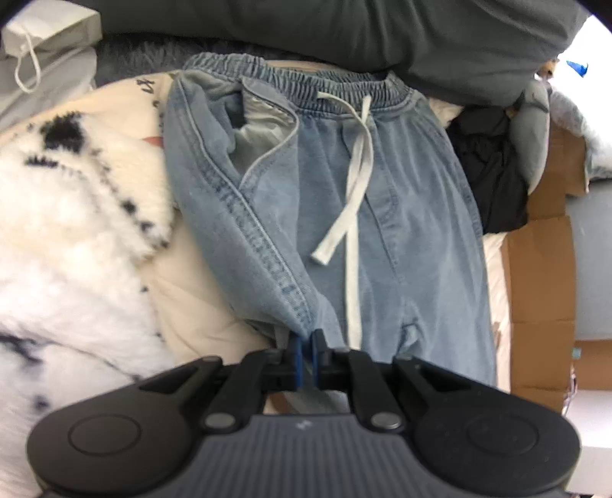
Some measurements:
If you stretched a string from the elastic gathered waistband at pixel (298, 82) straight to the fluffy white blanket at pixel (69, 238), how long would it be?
approx. 22.7 centimeters
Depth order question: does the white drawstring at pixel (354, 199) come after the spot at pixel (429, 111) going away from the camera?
no
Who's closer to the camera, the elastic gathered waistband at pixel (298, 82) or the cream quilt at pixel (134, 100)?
the cream quilt
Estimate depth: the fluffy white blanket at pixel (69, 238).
approx. 9.3 centimeters
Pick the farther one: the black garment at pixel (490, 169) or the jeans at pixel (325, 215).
the black garment
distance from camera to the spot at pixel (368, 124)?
approx. 28.1 centimeters
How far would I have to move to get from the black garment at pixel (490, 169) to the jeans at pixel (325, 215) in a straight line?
approx. 34.3 centimeters
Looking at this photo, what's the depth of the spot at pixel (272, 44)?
approx. 23.8 centimeters
